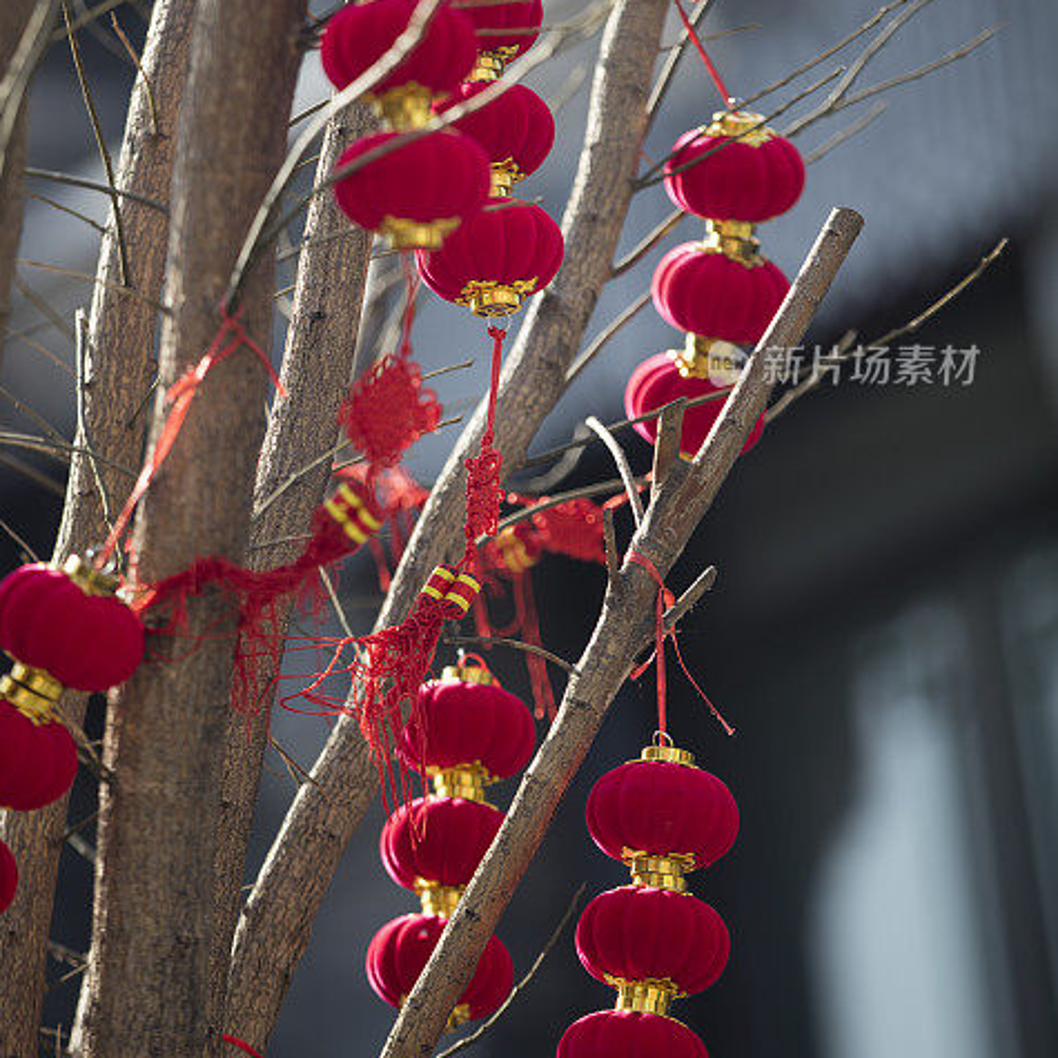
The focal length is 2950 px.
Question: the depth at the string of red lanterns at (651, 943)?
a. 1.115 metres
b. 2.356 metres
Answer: a

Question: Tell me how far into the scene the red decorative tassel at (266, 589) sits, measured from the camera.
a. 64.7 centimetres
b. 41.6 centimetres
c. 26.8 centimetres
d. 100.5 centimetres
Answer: d

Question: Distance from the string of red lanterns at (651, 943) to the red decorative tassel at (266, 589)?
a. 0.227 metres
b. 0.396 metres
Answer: a

